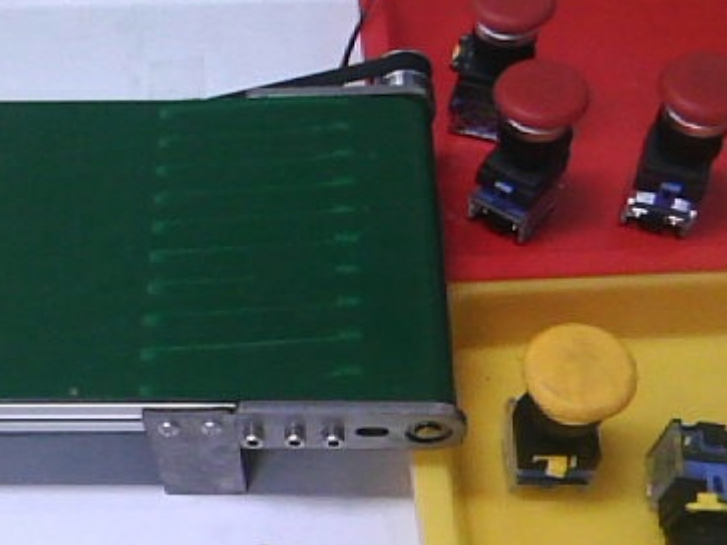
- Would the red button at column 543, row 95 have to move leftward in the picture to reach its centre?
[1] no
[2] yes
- 2
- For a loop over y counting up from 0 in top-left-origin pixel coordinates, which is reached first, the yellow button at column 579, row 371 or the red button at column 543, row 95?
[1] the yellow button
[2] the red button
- 2
